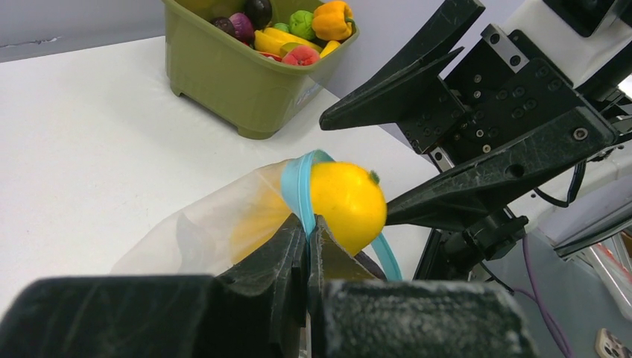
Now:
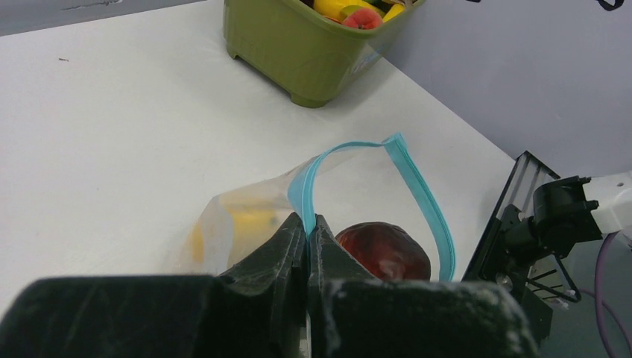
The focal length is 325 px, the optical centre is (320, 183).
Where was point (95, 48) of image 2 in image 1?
[26, 90]
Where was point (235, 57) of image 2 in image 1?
[180, 94]
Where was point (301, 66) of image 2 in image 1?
[245, 101]
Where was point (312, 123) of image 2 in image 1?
[260, 154]
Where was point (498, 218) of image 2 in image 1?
[439, 230]
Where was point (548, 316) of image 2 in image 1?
hidden
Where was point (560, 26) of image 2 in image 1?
hidden
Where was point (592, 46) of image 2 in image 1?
hidden
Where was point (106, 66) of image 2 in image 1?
[38, 108]
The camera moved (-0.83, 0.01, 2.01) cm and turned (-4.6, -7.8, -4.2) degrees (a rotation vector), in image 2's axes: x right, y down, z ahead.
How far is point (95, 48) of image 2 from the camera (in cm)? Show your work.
Same point in image 1: (26, 90)
Lens distortion: small
With the camera's turn undone = (26, 90) rotated by (4.6, 7.8, 4.2) degrees = (99, 54)
Disparity in y = 54 - 48 = 6 px, too small to triangulate
Depth ≈ 48.6 cm
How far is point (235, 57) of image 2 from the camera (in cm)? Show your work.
Same point in image 1: (180, 94)
Lens distortion: small
With the camera's turn undone = (180, 94) rotated by (4.6, 7.8, 4.2) degrees = (234, 62)
Disparity in y = 62 - 57 = 5 px, too small to triangulate
Depth ≈ 58.5 cm
